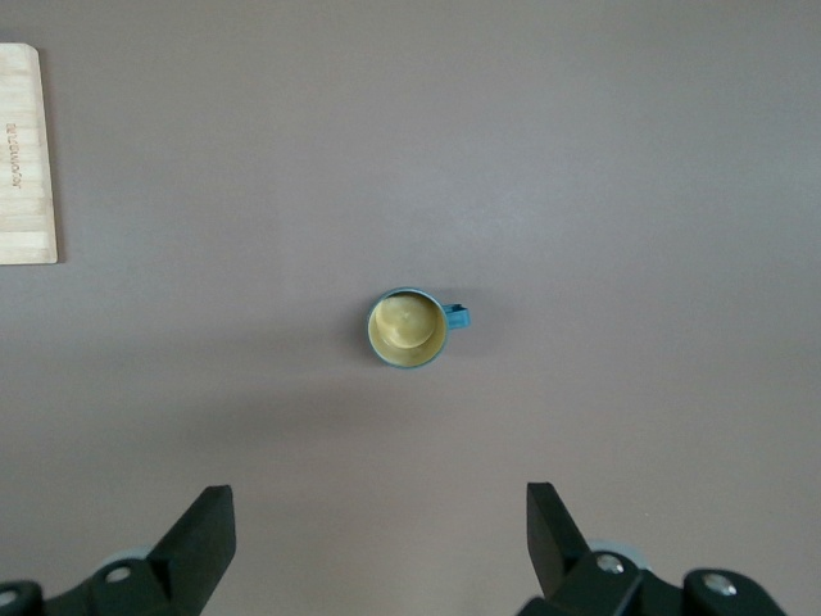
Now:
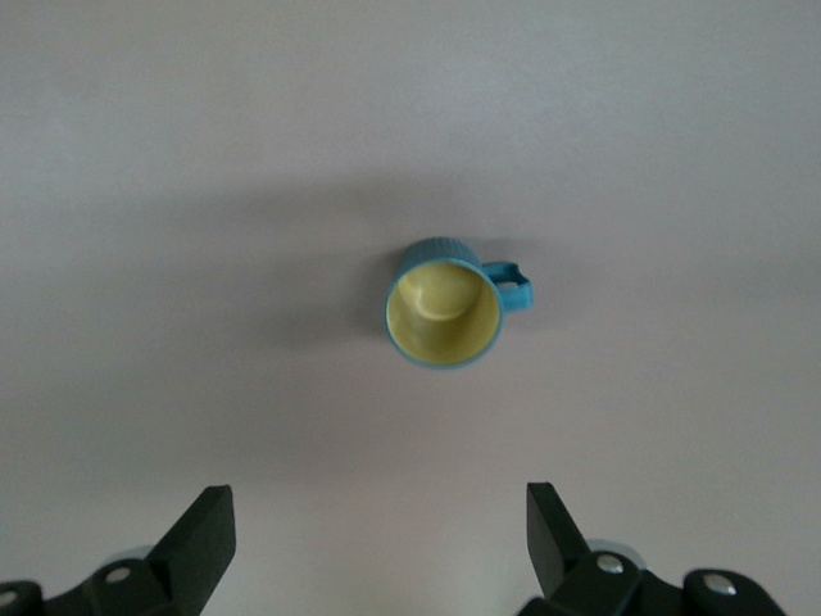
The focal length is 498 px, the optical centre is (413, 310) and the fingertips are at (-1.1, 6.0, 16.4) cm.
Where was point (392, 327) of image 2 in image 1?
[372, 336]
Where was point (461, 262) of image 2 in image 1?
[419, 292]
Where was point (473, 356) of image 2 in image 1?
[429, 359]
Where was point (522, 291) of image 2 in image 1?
[462, 314]
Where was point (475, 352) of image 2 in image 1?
[430, 356]
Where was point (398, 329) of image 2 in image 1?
[375, 341]
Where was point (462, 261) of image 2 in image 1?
[420, 291]
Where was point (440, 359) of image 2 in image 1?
[405, 362]
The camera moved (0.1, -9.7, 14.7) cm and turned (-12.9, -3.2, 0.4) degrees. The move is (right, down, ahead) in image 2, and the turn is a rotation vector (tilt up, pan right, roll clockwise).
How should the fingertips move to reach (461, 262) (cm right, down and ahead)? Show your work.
Match in image 1: (419, 292)
Lens distortion: small
Corrected for the turn = (419, 292) rotated by (12.9, 3.2, -0.4) degrees = (447, 176)
Parallax in y = 176 − 262 = -86 px
Pixels from centre = 176 − 310 = -134 px
Depth = (focal length × move down − pixels from centre × move ahead) / parallax = (498 × (-9.7) − (-134) × 14.7) / (-86) = (-4830.6 − (-1969.8)) / (-86) = -2860.8 / (-86) = 33.3 cm
Right of the camera = (x − centre x) × depth / focal length = (461 − 413) × 33.3 / 498 = 3.2 cm
Down from the camera = (y − centre y) × depth / focal length = (262 − 310) × 33.3 / 498 = -3.2 cm
From the fingertips = (right, down, depth) − fingertips = (3.2, -3.2, 33.3) − (-1.1, 6.0, 16.4) = (4.3, -9.2, 16.9) cm
Would the fingertips close on that exact spot? no
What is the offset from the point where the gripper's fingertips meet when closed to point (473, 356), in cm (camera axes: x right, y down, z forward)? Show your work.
Match in image 1: (429, 359)
Lens distortion: small
Corrected for the turn = (429, 359) rotated by (12.9, 3.2, -0.4) degrees = (457, 246)
Parallax in y = 246 − 356 = -110 px
Pixels from centre = 246 − 310 = -64 px
Depth = (focal length × move down − pixels from centre × move ahead) / parallax = (498 × (-9.7) − (-64) × 14.7) / (-110) = (-4830.6 − (-940.8)) / (-110) = -3889.8 / (-110) = 35.4 cm
Right of the camera = (x − centre x) × depth / focal length = (473 − 413) × 35.4 / 498 = 4.3 cm
Down from the camera = (y − centre y) × depth / focal length = (356 − 310) × 35.4 / 498 = 3.3 cm
From the fingertips = (right, down, depth) − fingertips = (4.3, 3.3, 35.4) − (-1.1, 6.0, 16.4) = (5.4, -2.7, 19.0) cm
Would the fingertips close on that exact spot? no
